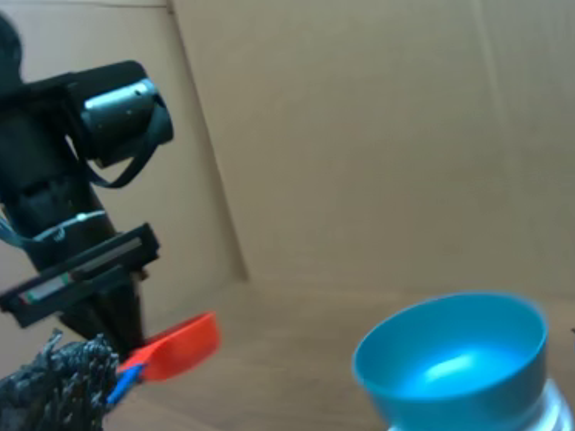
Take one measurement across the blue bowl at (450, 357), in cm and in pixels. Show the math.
True size ≈ 15.9 cm
Edge pixels: (355, 370), (544, 370)
Apparent size = 544 − 355 = 189 px
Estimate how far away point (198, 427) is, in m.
0.60
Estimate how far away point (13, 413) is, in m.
0.07
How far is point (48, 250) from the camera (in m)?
0.32
